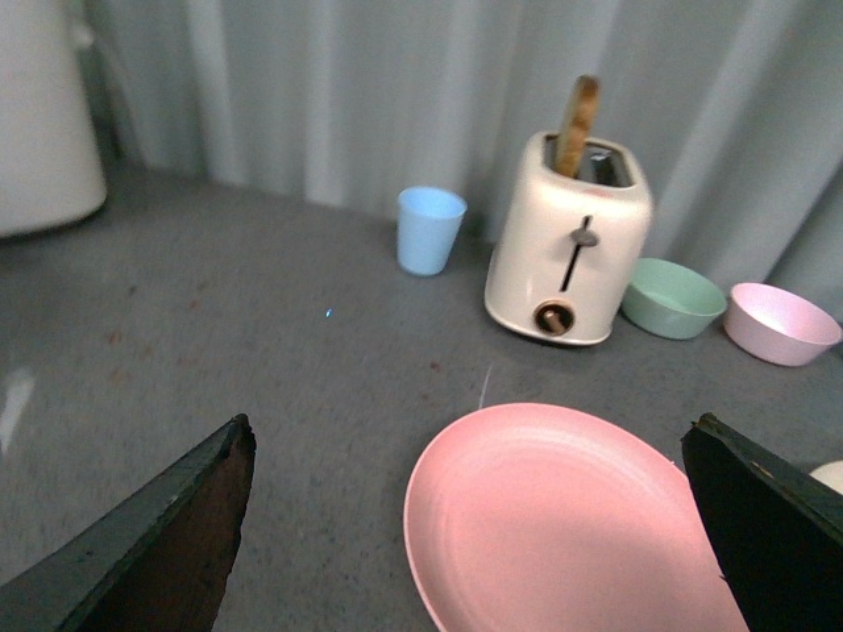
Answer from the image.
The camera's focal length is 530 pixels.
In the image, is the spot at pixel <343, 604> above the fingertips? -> No
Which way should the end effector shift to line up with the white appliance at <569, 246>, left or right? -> Right
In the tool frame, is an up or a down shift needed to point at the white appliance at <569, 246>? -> Down
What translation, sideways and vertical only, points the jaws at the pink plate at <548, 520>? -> 0.084 m right; 0.243 m down
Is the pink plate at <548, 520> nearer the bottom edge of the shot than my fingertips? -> Yes
